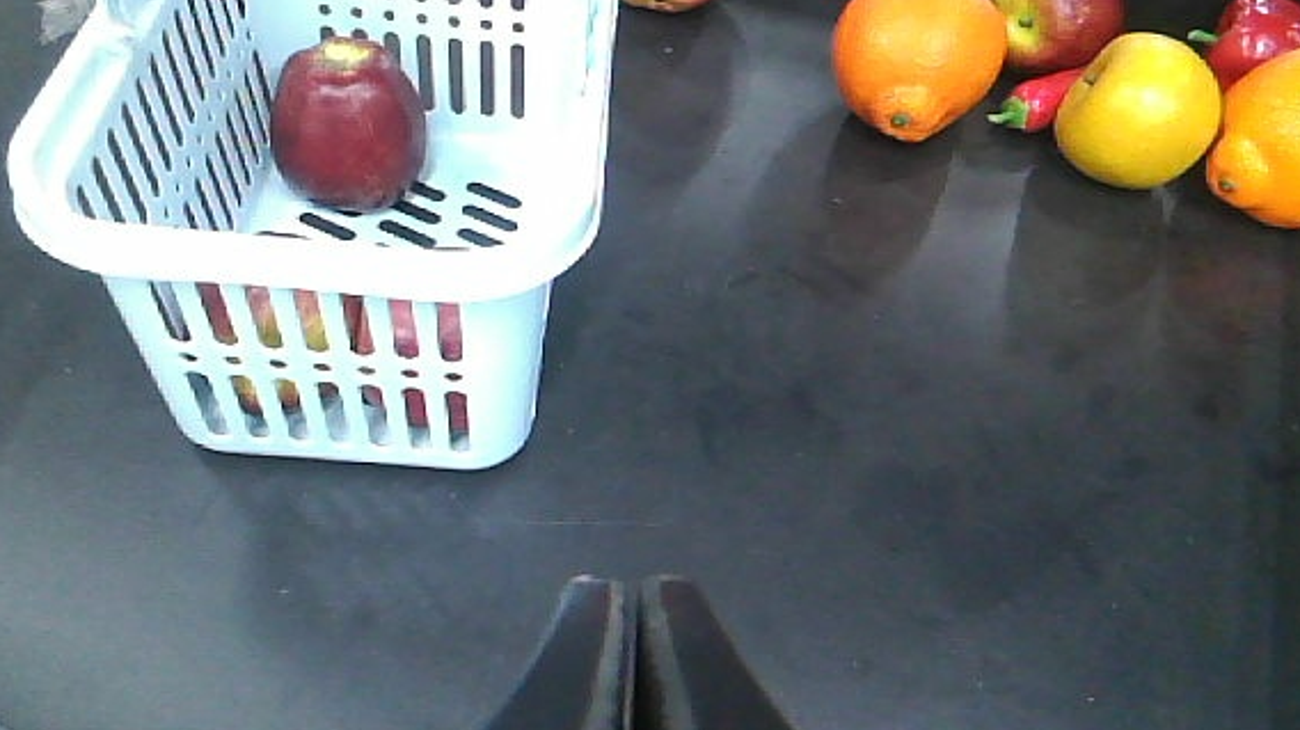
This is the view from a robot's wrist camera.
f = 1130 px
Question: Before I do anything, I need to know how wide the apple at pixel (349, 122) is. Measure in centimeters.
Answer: About 7.2 centimeters

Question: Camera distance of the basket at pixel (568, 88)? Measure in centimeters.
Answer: About 43.9 centimeters

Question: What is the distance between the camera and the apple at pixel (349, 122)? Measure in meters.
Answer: About 0.530 meters

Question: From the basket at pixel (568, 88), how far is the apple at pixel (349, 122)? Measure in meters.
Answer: About 0.141 meters

